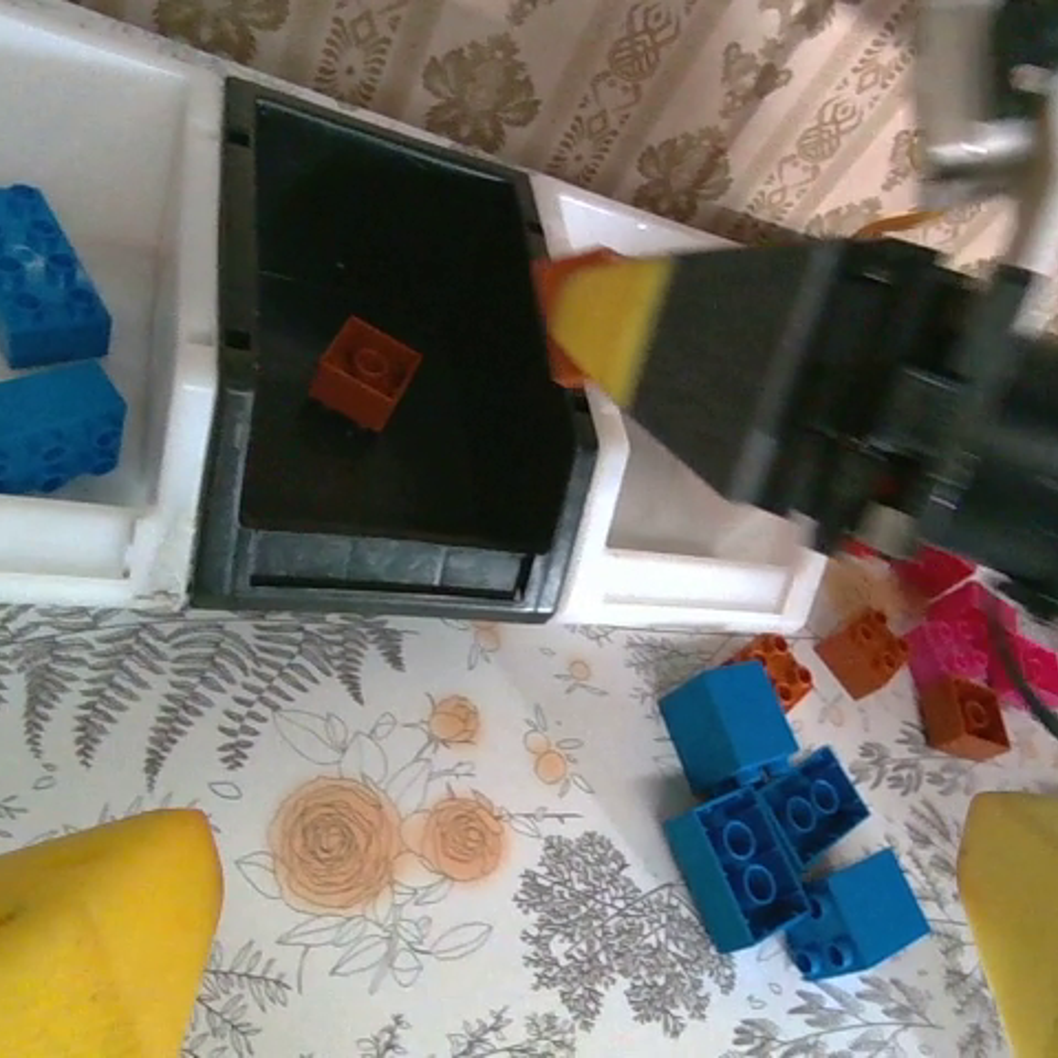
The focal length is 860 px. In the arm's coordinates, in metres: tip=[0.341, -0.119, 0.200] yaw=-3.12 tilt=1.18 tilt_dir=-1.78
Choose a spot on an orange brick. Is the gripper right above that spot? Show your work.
Orange brick: pixel (792, 682)
Spot straight below the gripper: (249, 1053)
Offset right in the image ≈ 0.184 m
Offset up in the image ≈ 0.140 m
Image right, in the arm's axes = (cos(yaw), sin(yaw)) = (cos(-3.12), sin(-3.12)) = (-1.000, -0.022)
Image up, in the arm's axes = (-sin(yaw), cos(yaw)) = (0.022, -1.000)
Move = offset right · image right + offset up · image up = 0.184 · (-1.000, -0.022) + 0.140 · (0.022, -1.000) = (-0.181, -0.144) m
Goal = tip + move = (0.341, -0.119) + (-0.181, -0.144) = (0.160, -0.263) m
Distance to move = √((-0.181)² + (-0.144)²) = 0.231 m
Lined up (within 0.02 m)? 0.231 ≥ 0.02, so no
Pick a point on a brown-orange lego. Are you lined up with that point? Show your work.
Brown-orange lego: pixel (865, 655)
Spot straight below the gripper: (249, 1053)
Offset right in the image ≈ 0.234 m
Offset up in the image ≈ 0.167 m
Image right, in the arm's axes = (cos(yaw), sin(yaw)) = (cos(-3.12), sin(-3.12)) = (-1.000, -0.022)
Image up, in the arm's axes = (-sin(yaw), cos(yaw)) = (0.022, -1.000)
Move = offset right · image right + offset up · image up = 0.234 · (-1.000, -0.022) + 0.167 · (0.022, -1.000) = (-0.230, -0.172) m
Goal = tip + move = (0.341, -0.119) + (-0.230, -0.172) = (0.111, -0.291) m
Distance to move = √((-0.230)² + (-0.172)²) = 0.287 m
Lined up (within 0.02 m)? 0.287 ≥ 0.02, so no
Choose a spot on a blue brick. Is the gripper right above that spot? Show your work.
Blue brick: pixel (27, 281)
Spot straight below the gripper: (249, 1053)
Offset right in the image ≈ -0.126 m
Offset up in the image ≈ 0.207 m
Image right, in the arm's axes = (cos(yaw), sin(yaw)) = (cos(-3.12), sin(-3.12)) = (-1.000, -0.022)
Image up, in the arm's axes = (-sin(yaw), cos(yaw)) = (0.022, -1.000)
Move = offset right · image right + offset up · image up = -0.126 · (-1.000, -0.022) + 0.207 · (0.022, -1.000) = (0.131, -0.204) m
Goal = tip + move = (0.341, -0.119) + (0.131, -0.204) = (0.472, -0.323) m
Distance to move = √(0.131² + (-0.204)²) = 0.242 m
Lined up (within 0.02 m)? 0.242 ≥ 0.02, so no
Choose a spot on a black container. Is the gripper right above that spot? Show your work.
Black container: pixel (444, 512)
Spot straight below the gripper: (249, 1053)
Offset right in the image ≈ 0.031 m
Offset up in the image ≈ 0.183 m
Image right, in the arm's axes = (cos(yaw), sin(yaw)) = (cos(-3.12), sin(-3.12)) = (-1.000, -0.022)
Image up, in the arm's axes = (-sin(yaw), cos(yaw)) = (0.022, -1.000)
Move = offset right · image right + offset up · image up = 0.031 · (-1.000, -0.022) + 0.183 · (0.022, -1.000) = (-0.027, -0.184) m
Goal = tip + move = (0.341, -0.119) + (-0.027, -0.184) = (0.314, -0.303) m
Distance to move = √((-0.027)² + (-0.184)²) = 0.186 m
Lined up (within 0.02 m)? 0.186 ≥ 0.02, so no
